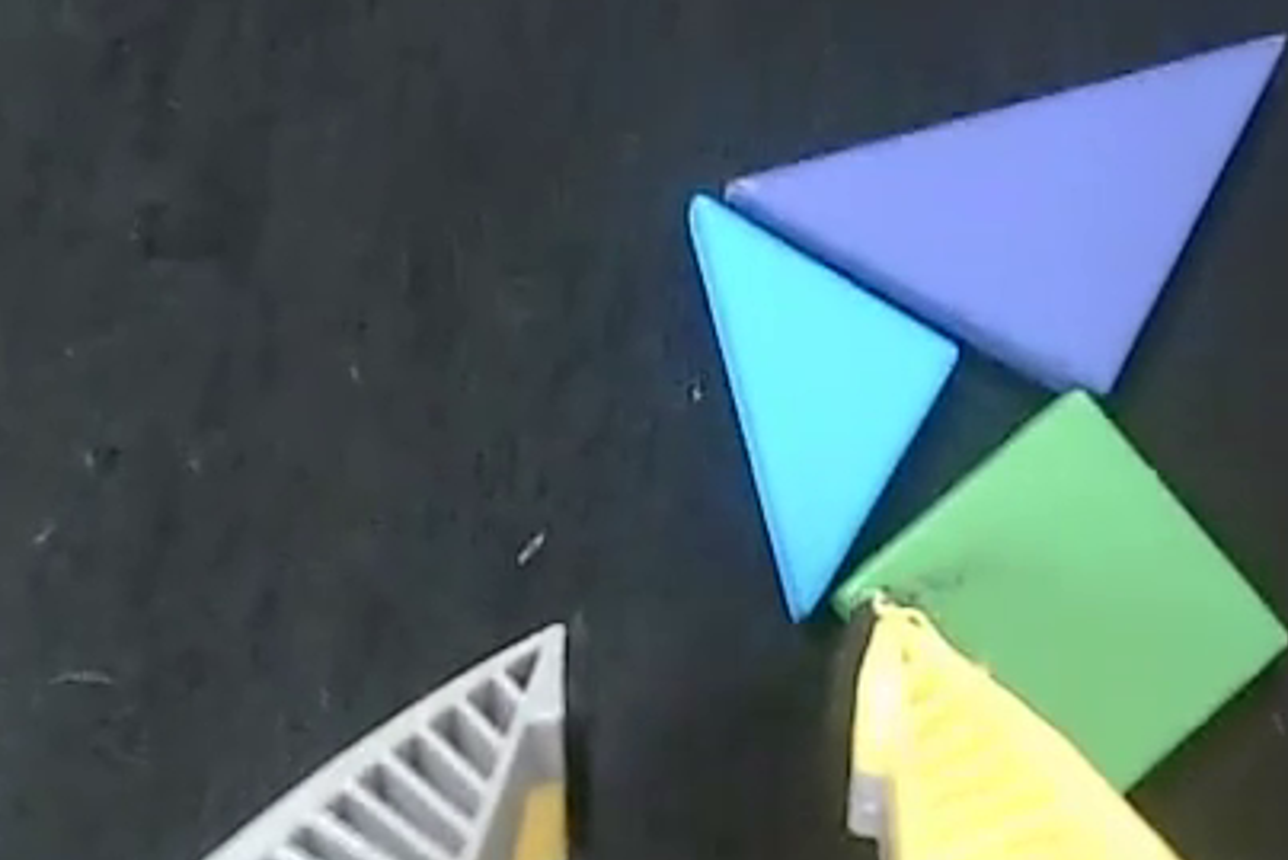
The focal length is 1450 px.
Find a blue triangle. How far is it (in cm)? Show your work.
Position in the image: (835, 375)
Edge pixels: (735, 409), (955, 353)
Apparent size = √((955 - 735)² + (409 - 353)²) = 227 px
Actual size ≈ 2.5 cm
Distance from the camera = focal length · actual size / apparent size = 1450 · 2.5 / 227 = 16.0 cm
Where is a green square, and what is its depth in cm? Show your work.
Position in the image: (1062, 567)
Edge pixels: (953, 491), (1172, 746)
Apparent size = √((1172 - 953)² + (746 - 491)²) = 336 px
Actual size ≈ 3.5 cm
Distance from the camera = focal length · actual size / apparent size = 1450 · 3.5 / 336 = 15.1 cm
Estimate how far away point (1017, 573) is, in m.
0.154
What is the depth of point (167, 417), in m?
0.162
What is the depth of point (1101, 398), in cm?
16.5
